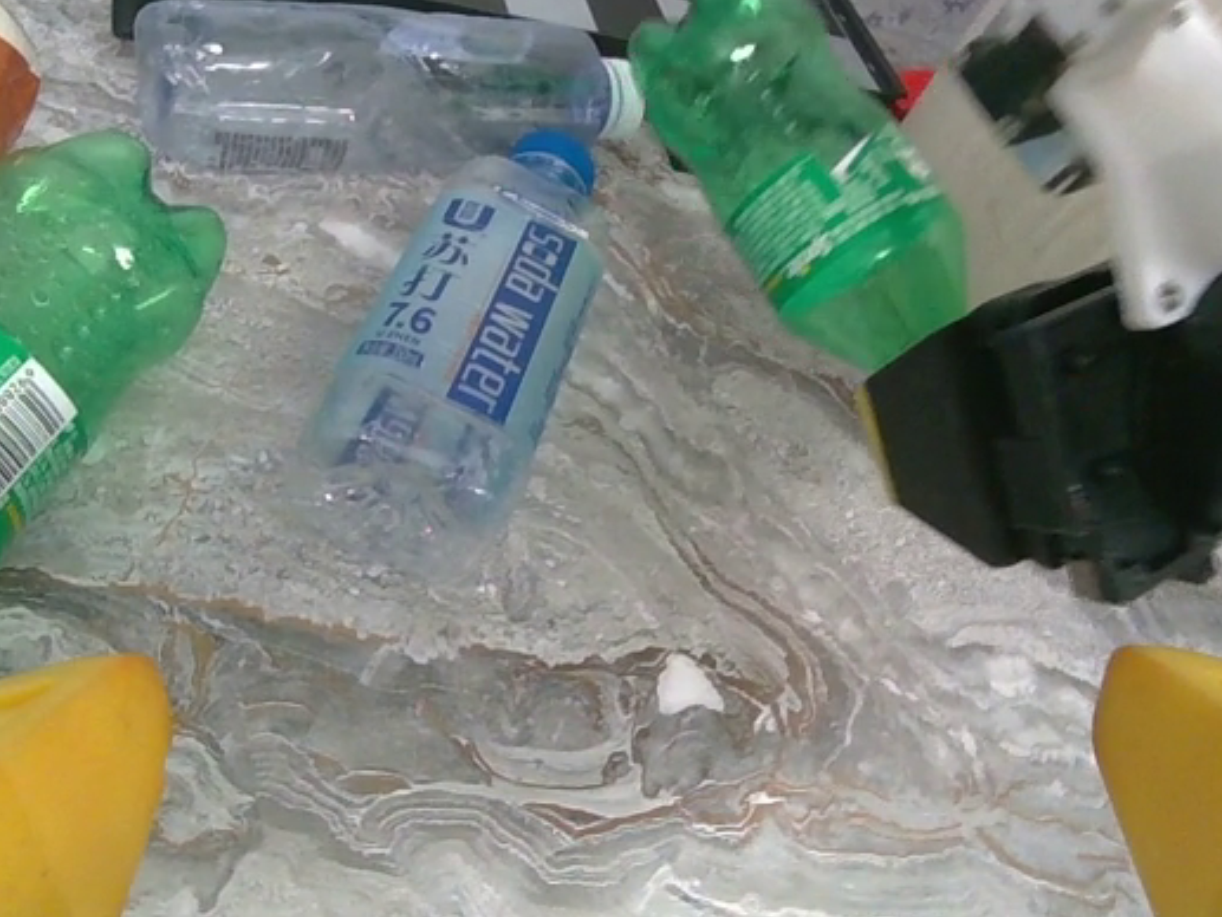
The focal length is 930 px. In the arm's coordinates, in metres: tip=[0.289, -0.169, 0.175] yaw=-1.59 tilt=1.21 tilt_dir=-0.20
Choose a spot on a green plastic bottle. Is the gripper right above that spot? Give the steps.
Green plastic bottle: pixel (804, 178)
Spot straight below the gripper: below the picture
Error right in the picture ≈ 0.076 m
Error up in the picture ≈ 0.174 m
Picture right, in the arm's axes = (cos(yaw), sin(yaw)) = (cos(-1.59), sin(-1.59)) = (-0.019, -1.000)
Picture up, in the arm's axes = (-sin(yaw), cos(yaw)) = (1.000, -0.019)
Move = error right × picture right + error up × picture up = 0.076 × (-0.019, -1.000) + 0.174 × (1.000, -0.019) = (0.173, -0.079) m
Goal = tip + move = (0.289, -0.169) + (0.173, -0.079) = (0.462, -0.248) m
Distance to move = √(0.173² + (-0.079)²) = 0.190 m
Lined up (within 0.02 m)? 0.190 ≥ 0.02, so no
